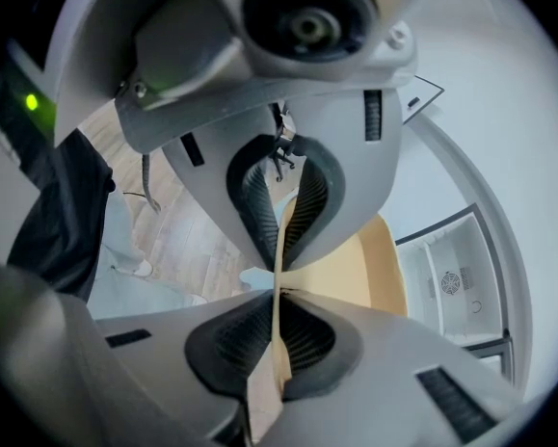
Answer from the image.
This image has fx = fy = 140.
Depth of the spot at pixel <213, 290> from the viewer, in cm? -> That's 90.3 cm.
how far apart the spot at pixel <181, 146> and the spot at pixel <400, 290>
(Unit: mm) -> Around 213 mm.
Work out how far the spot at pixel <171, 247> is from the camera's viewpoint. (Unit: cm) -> Looks like 86.6 cm.
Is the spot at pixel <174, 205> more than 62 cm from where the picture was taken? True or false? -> True.
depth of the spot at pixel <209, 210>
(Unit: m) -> It's roughly 0.095 m from the lens.
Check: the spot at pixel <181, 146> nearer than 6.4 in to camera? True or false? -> True.
